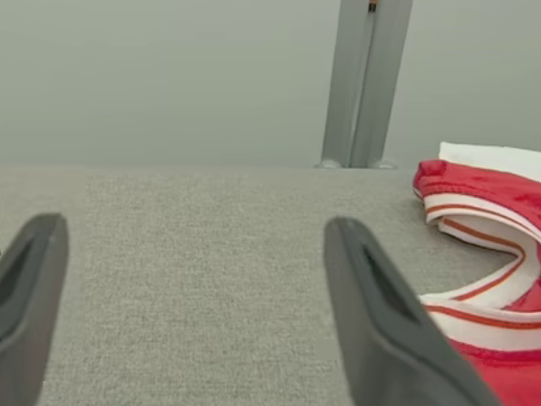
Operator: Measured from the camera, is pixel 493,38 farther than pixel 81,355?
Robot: yep
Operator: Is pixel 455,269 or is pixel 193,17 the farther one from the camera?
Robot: Measured from the camera, the farther of pixel 455,269 and pixel 193,17 is pixel 193,17.
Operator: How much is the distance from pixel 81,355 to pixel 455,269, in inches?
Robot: As the crow flies, pixel 81,355 to pixel 455,269 is 8.1 in.
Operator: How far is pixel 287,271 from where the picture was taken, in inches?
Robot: Seen from the camera, pixel 287,271 lies at a depth of 13.9 in.
